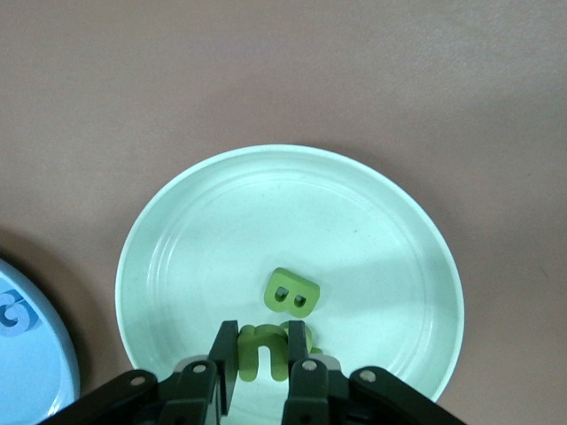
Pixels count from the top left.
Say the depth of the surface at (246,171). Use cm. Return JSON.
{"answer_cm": 19}
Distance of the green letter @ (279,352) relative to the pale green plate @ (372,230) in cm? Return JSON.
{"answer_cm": 9}
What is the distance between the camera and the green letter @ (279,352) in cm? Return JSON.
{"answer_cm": 15}
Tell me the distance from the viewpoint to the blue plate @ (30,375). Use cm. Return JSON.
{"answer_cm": 25}
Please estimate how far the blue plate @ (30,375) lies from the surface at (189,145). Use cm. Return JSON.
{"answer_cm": 21}
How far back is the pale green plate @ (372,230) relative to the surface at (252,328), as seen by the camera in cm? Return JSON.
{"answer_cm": 4}
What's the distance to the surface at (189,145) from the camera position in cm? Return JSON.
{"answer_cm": 21}
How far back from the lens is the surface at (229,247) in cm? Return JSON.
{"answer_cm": 21}
